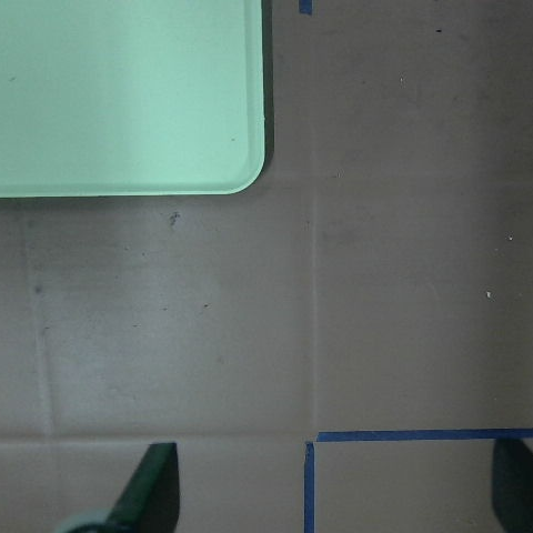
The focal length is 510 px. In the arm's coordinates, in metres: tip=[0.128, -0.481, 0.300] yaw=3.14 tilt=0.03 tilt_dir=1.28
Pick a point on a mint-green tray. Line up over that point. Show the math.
Mint-green tray: at (68, 97)
Where the gripper would land: (312, 289)
Offset right in the image ≈ -0.199 m
Offset up in the image ≈ 0.168 m
Image right, in the arm's axes = (cos(yaw), sin(yaw)) = (cos(3.14), sin(3.14)) = (-1.000, 0.002)
Image up, in the arm's axes = (-sin(yaw), cos(yaw)) = (-0.002, -1.000)
Move = offset right × image right + offset up × image up = -0.199 × (-1.000, 0.002) + 0.168 × (-0.002, -1.000) = (0.199, -0.168) m
Target = tip + move = (0.128, -0.481) + (0.199, -0.168) = (0.327, -0.649) m
Distance to move = √(0.199² + (-0.168)²) = 0.260 m
Lined up before moving (within 0.02 m)? 0.260 ≥ 0.02, so no
